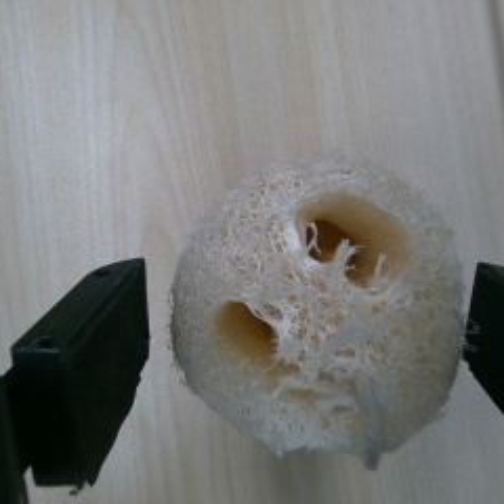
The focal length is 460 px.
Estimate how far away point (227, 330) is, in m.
0.09
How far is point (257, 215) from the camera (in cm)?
9.2
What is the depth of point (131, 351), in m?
0.09
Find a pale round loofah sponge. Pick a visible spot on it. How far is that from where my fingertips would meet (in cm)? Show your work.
Where the fingertips would meet: pixel (297, 278), depth: about 11.2 cm
Pale round loofah sponge: pixel (316, 324), depth: about 8.9 cm
Forward = object depth - fingertip depth = 8.9 - 11.2 = -2.3 cm
Right of the fingertips: about 0.2 cm
Down from the fingertips: about 0.8 cm
Distance = sqrt(forward^2 + right^2 + down^2) = sqrt((-2.3)^2 + 0.2^2 + 0.8^2) = 2.4 cm
